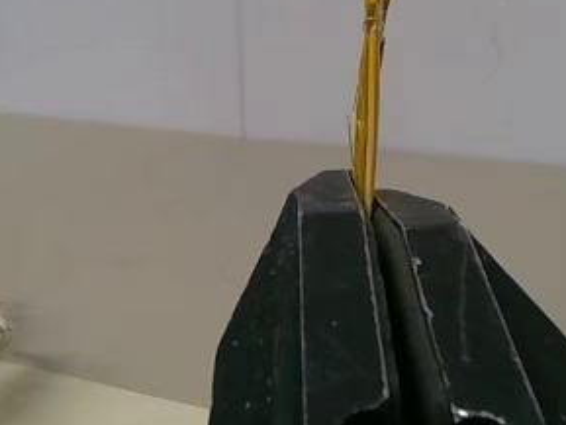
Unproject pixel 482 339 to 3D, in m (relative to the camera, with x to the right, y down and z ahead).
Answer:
(0.017, 0.010, 0.065)

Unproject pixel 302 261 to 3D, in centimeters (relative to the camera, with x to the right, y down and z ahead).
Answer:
(0.2, 0.4, 7.3)

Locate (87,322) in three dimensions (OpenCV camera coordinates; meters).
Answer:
(-0.110, 0.061, 0.447)

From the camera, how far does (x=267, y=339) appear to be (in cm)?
6.9

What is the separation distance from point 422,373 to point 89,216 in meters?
0.55

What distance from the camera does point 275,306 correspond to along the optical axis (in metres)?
0.07

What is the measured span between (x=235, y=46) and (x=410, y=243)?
659 millimetres

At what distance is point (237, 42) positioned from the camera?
0.71 metres

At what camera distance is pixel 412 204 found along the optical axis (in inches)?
3.28

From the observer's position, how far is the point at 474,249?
0.07 meters

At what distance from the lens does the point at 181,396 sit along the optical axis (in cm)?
38.0

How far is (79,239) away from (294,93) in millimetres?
257

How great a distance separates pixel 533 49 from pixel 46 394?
0.45 metres

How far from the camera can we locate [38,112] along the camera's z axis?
0.84 meters

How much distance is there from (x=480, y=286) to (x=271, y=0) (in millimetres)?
642

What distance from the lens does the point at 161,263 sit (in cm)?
51.4

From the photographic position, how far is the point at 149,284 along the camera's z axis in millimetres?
485
